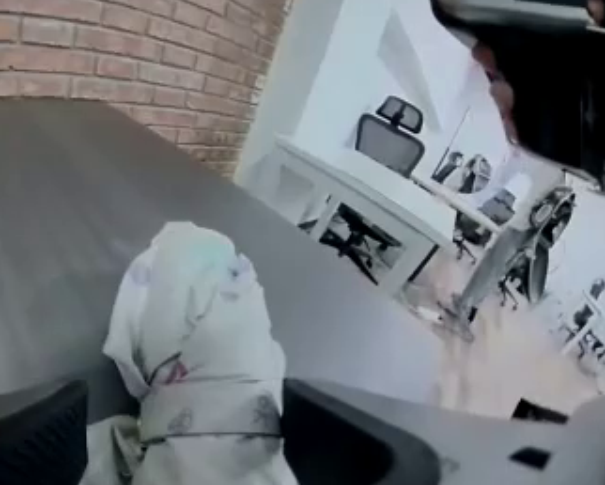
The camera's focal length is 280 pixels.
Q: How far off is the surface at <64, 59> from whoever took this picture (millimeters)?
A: about 401 millimeters
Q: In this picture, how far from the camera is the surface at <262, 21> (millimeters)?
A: about 841 millimeters
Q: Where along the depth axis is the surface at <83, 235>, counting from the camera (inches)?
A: about 7.1 inches
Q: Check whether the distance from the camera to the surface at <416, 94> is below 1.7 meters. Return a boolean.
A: false
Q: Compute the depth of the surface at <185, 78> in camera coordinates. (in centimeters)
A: about 71.8 centimeters
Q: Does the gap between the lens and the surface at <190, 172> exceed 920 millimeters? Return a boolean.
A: false
